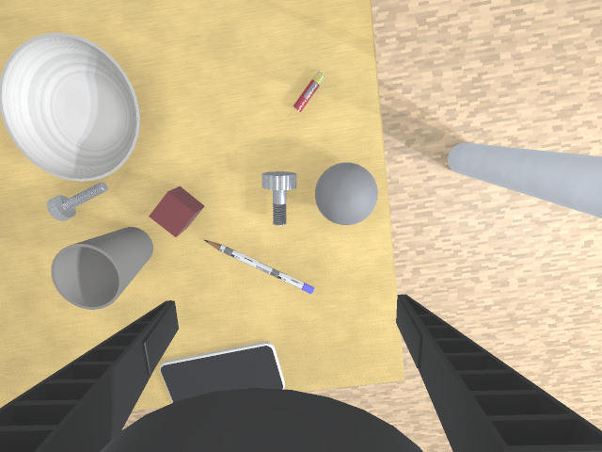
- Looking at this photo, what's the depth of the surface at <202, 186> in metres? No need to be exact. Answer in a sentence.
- The z-distance from the camera to the surface at <202, 186> is 0.41 metres.
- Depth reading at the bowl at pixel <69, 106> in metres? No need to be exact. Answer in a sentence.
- Looking through the camera, the bowl at pixel <69, 106> is about 0.39 metres away.
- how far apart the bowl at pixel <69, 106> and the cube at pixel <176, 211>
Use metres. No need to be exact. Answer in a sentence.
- The direct distance between the bowl at pixel <69, 106> and the cube at pixel <176, 211> works out to 0.17 metres.
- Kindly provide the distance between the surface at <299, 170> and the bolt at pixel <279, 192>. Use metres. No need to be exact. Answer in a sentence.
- The segment joining the surface at <299, 170> and the bolt at pixel <279, 192> has a length of 0.04 metres.
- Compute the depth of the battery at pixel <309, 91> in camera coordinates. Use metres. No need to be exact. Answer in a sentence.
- In this image, the depth of the battery at pixel <309, 91> is roughly 0.37 metres.
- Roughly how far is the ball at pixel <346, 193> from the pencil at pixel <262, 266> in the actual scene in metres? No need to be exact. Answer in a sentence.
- distance from the ball at pixel <346, 193> to the pencil at pixel <262, 266> is roughly 0.15 metres
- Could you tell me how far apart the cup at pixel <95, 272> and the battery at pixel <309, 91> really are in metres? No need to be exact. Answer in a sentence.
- The distance separating the cup at pixel <95, 272> and the battery at pixel <309, 91> is roughly 0.31 metres.
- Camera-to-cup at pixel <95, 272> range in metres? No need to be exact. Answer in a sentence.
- From the look of it, the cup at pixel <95, 272> is 0.39 metres from the camera.
